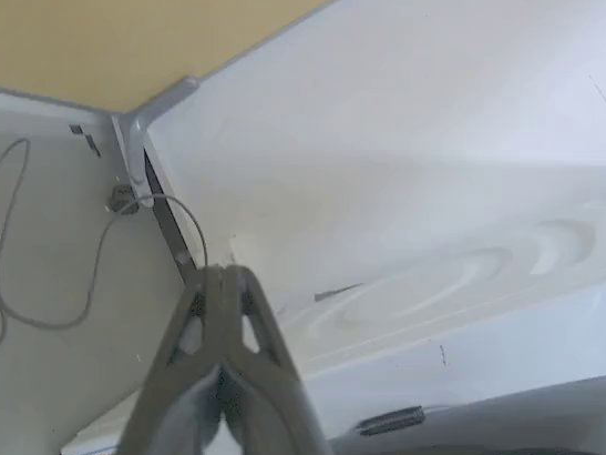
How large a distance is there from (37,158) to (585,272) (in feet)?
2.780

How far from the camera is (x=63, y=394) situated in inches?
30.51

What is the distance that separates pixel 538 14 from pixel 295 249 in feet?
1.968

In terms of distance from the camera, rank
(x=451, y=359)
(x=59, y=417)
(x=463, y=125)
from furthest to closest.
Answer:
(x=463, y=125) → (x=59, y=417) → (x=451, y=359)

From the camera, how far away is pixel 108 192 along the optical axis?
1.071m

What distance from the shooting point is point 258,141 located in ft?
3.774

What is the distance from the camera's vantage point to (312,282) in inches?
44.38

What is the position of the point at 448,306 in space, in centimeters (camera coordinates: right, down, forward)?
(16.1, 9.0, 63.0)

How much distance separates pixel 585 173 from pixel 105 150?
90.2cm

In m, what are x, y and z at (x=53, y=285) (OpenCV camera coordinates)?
(-0.407, 0.095, 0.844)

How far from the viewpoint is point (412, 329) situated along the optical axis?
592mm

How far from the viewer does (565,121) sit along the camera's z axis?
974 millimetres

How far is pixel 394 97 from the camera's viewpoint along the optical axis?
3.476 feet

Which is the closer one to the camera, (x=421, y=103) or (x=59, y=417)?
(x=59, y=417)

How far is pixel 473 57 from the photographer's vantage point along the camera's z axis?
1.013 m

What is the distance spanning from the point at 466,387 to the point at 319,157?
2.208 feet

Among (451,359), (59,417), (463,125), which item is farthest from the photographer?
(463,125)

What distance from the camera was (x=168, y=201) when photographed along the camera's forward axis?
3.956 ft

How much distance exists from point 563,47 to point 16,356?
1.001m

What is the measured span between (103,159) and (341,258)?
532 mm

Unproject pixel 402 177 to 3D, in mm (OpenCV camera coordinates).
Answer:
(185, -94, 1062)

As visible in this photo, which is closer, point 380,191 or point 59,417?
point 59,417
